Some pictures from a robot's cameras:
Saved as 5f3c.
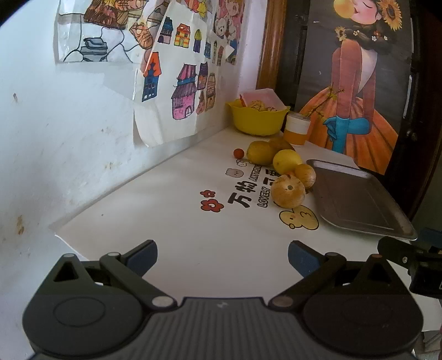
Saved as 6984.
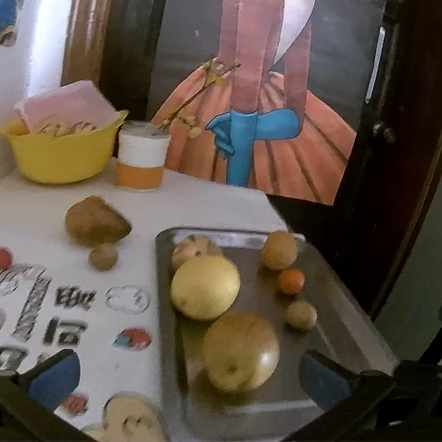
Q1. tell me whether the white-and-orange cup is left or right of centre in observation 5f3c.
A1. right

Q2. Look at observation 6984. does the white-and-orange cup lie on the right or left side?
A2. left

